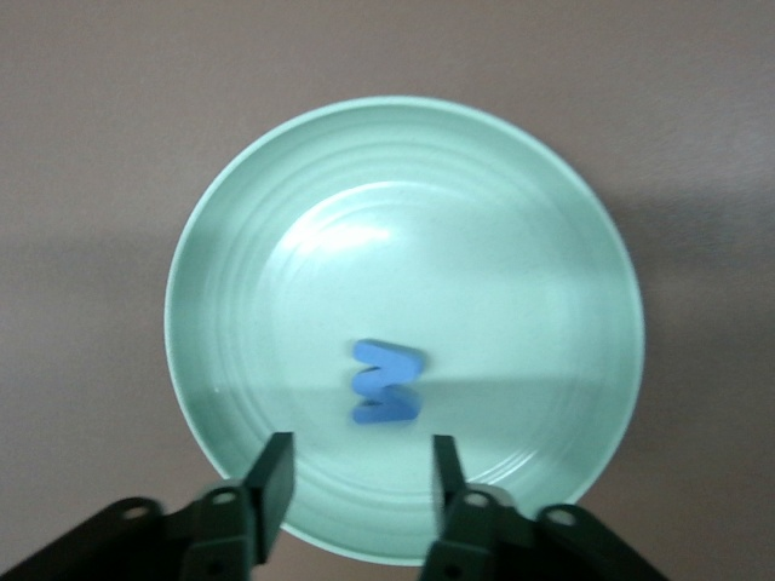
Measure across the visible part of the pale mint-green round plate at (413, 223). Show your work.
True size ~ 19.7 cm
Opposite edges: (183, 410), (617, 235)
Apparent size = sqrt((617 - 183)**2 + (410 - 235)**2) = 468 px
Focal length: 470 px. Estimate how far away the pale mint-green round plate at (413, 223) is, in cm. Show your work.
Depth = focal length * true size / apparent size = 470 * 19.7 / 468 = 19.8 cm
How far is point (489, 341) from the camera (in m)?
0.208
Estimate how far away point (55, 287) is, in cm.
24.2
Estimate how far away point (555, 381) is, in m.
0.204
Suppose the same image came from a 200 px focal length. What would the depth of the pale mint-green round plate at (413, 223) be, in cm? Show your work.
Depth = focal length * true size / apparent size = 200 * 19.7 / 468 = 8.4 cm
